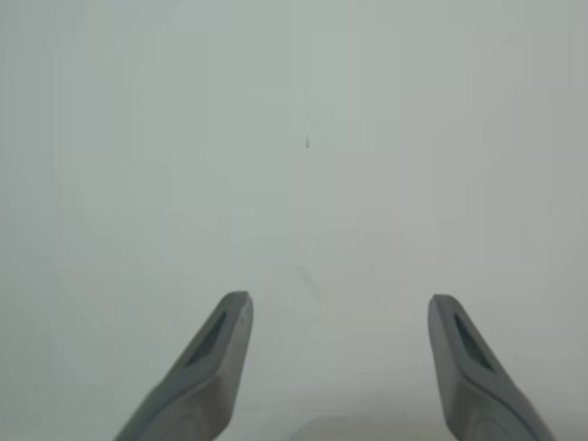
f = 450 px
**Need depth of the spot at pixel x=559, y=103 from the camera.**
Around 43.3cm

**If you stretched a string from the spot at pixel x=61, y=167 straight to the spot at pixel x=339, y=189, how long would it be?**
Around 32.2cm

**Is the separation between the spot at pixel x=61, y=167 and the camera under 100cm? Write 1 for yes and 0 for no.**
1

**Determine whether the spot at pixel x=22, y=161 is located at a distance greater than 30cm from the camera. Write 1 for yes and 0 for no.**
1

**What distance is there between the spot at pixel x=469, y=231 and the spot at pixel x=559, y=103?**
Around 15.5cm

